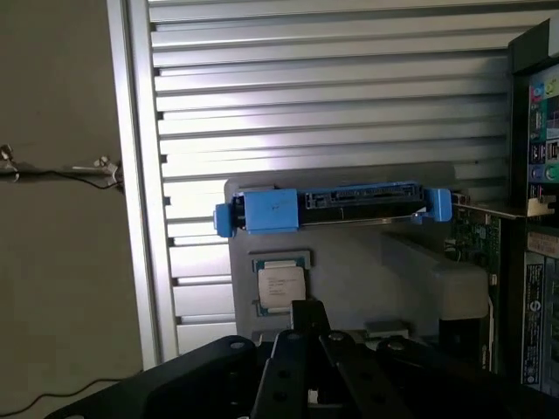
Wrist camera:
- depth reading for the cpu: 12.1 inches.
- object width the cpu: 1.6 inches.
